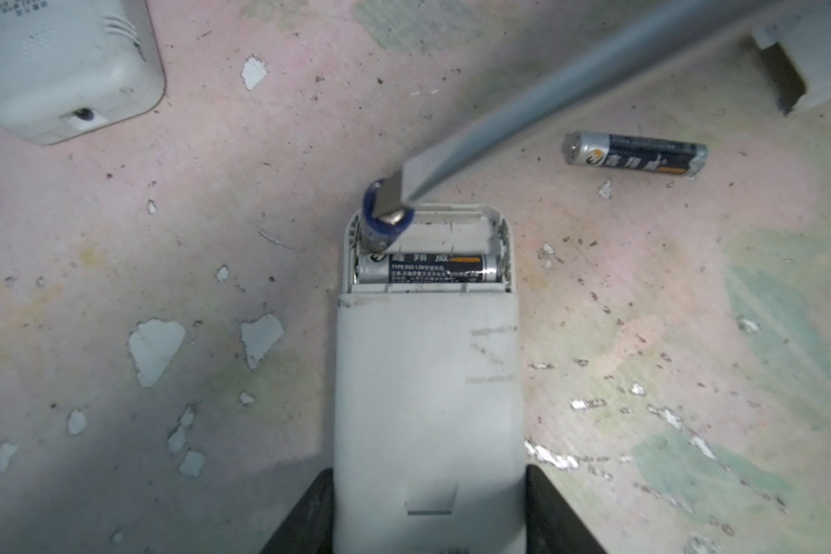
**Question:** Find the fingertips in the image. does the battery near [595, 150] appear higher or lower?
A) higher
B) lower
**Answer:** A

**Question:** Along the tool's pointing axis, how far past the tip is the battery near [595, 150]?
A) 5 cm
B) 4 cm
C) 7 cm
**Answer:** A

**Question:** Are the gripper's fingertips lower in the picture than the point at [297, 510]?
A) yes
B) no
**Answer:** B

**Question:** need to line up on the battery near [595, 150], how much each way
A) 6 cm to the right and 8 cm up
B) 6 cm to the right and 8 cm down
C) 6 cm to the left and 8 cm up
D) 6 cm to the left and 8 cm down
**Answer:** A

